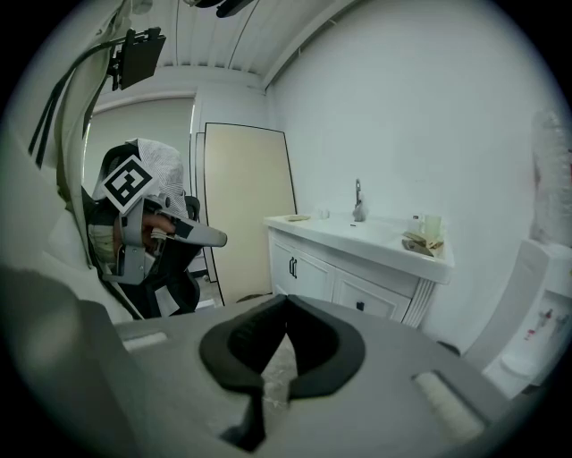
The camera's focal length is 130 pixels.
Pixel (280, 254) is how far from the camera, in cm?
~91.8 cm
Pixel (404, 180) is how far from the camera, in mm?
~570 mm
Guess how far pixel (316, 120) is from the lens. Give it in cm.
~100.0 cm
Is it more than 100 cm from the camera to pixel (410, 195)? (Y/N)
N
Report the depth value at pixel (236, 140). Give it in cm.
~118.7 cm
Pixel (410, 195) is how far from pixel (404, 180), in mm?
~88 mm
